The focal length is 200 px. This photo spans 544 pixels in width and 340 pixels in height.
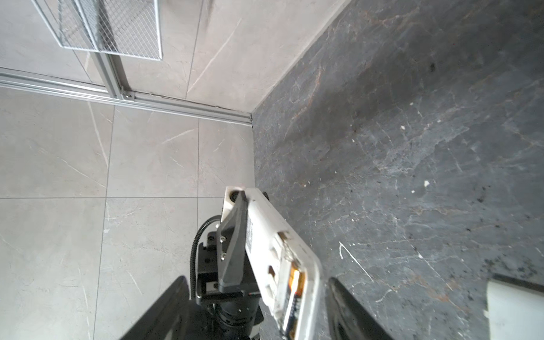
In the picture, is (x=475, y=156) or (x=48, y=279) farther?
(x=48, y=279)

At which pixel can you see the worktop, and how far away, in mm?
(415, 149), 248 mm

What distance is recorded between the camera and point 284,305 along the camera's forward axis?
0.348ft

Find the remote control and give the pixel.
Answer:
[277,249]

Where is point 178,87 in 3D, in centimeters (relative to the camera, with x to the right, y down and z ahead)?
(-28.5, -23.3, 58.1)

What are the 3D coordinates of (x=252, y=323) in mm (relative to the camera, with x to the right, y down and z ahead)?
(-24, 174, 234)

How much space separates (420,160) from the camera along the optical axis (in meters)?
0.24

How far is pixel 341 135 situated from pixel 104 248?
2.129 ft

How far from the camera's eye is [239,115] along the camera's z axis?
0.74 metres

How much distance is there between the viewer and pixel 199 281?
0.19m

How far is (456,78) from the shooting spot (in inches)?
8.62

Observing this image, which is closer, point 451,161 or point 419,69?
point 451,161

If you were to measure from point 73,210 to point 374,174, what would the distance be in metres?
0.71

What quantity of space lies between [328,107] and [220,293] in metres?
0.33

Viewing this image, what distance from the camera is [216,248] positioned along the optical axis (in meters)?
0.22

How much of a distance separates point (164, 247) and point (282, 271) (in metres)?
0.59

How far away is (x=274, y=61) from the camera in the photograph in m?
0.51

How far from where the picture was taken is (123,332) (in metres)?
0.49

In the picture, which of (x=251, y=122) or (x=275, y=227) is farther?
(x=251, y=122)
